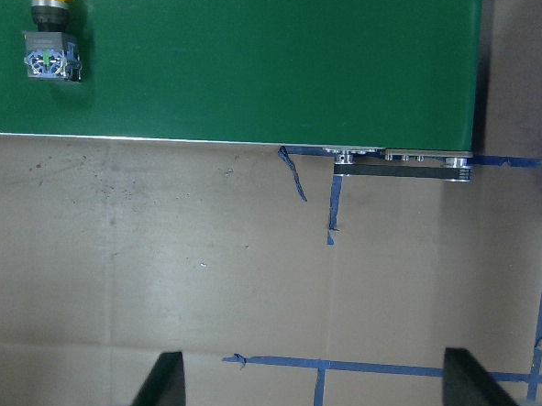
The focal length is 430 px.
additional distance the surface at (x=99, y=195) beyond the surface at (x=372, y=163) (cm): 6.9
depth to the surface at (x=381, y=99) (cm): 38.2
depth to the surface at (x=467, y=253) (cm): 45.8
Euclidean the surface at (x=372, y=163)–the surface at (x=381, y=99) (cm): 6.0
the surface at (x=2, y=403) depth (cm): 50.4
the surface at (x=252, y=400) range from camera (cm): 48.6
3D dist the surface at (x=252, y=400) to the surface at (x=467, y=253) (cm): 29.1
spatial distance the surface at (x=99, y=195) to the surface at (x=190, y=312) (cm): 16.5
